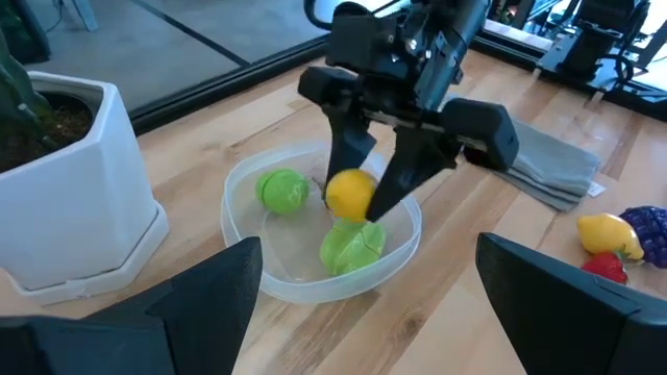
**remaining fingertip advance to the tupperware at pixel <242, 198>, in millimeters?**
229mm

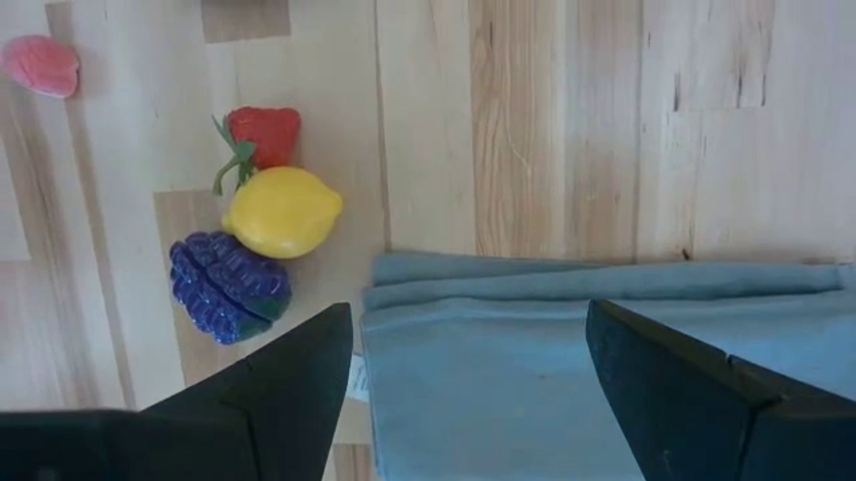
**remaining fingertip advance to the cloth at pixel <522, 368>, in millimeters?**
86mm

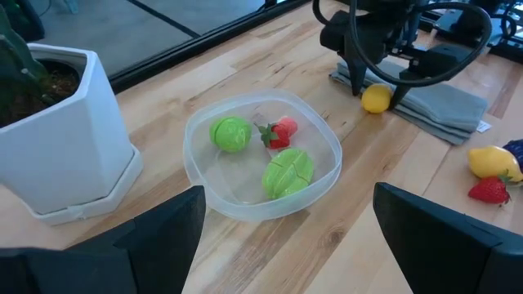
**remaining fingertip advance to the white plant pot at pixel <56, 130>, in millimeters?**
109mm

